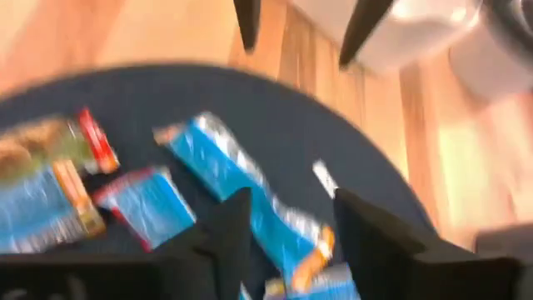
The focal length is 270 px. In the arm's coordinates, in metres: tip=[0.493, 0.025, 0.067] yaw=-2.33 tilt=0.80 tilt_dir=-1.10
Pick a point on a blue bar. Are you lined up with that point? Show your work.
Blue bar: pixel (226, 167)
Where the gripper would land if lowered straight down: (243, 221)
Error right in the image ~ -0.015 m
Error up in the image ~ 0.033 m
Image right, in the arm's axes = (cos(yaw), sin(yaw)) = (cos(-2.33), sin(-2.33)) = (-0.688, -0.725)
Image up, in the arm's axes = (-sin(yaw), cos(yaw)) = (0.725, -0.688)
Move = error right * image right + error up * image up = -0.015 * (-0.688, -0.725) + 0.033 * (0.725, -0.688) = (0.034, -0.012) m
Target = tip + move = (0.493, 0.025) + (0.034, -0.012) = (0.527, 0.013) m
Length of the move = sqrt(0.034**2 + (-0.012)**2) = 0.036 m
Lined up (within 0.02 m)? 0.036 >= 0.02, so no
